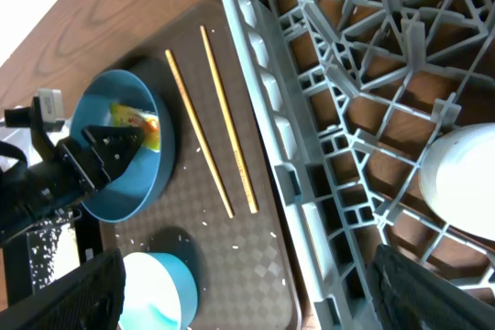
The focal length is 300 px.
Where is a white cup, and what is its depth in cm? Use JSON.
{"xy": [483, 183], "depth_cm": 14.3}
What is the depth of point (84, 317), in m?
0.077
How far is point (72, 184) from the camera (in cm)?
32.4
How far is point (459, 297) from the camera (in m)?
0.063
